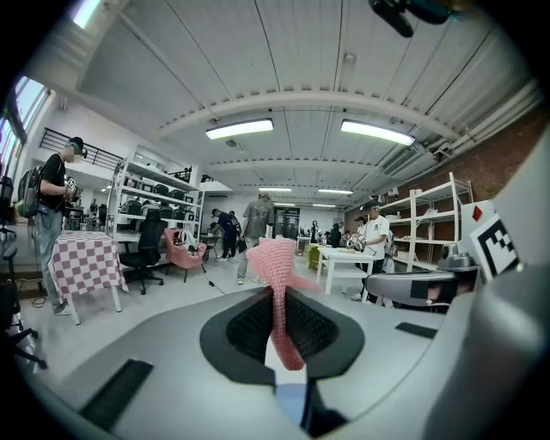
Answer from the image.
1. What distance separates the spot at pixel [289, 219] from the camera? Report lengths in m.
5.608 meters
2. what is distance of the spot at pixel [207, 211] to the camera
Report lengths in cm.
562.5 centimeters
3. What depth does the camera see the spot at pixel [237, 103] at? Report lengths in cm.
149.9 centimeters
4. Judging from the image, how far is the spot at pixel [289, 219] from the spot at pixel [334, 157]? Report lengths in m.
3.228 meters
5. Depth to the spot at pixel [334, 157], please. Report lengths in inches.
114.3 inches
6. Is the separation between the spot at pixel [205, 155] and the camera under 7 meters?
yes
